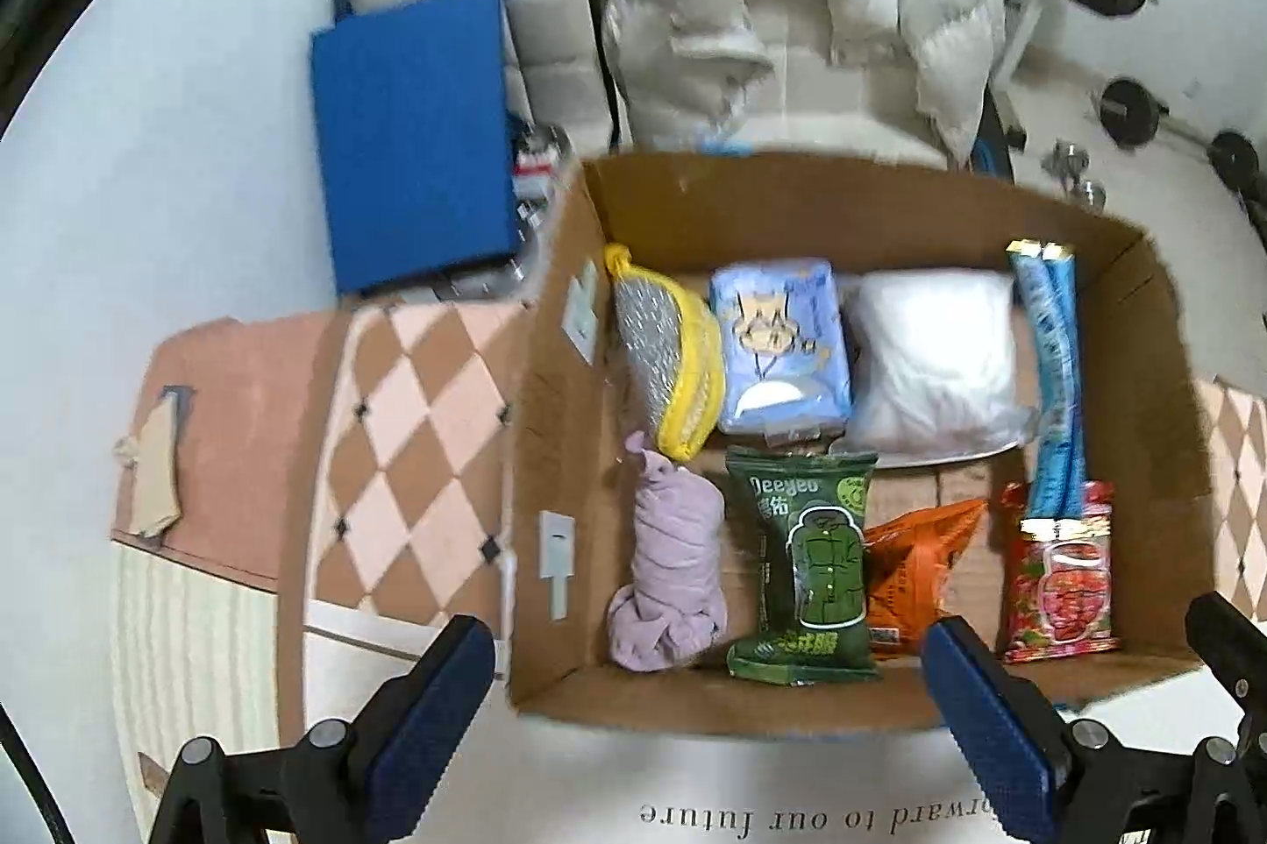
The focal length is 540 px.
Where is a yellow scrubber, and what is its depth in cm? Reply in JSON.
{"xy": [671, 360], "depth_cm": 25.4}
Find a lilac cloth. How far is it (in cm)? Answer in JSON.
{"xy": [671, 570], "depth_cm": 24.6}
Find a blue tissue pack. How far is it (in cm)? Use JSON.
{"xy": [780, 347], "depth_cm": 28.3}
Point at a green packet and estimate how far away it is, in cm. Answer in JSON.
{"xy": [811, 562], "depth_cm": 23.8}
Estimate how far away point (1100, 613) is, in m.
0.24
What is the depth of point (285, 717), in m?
0.27
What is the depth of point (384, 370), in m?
0.33
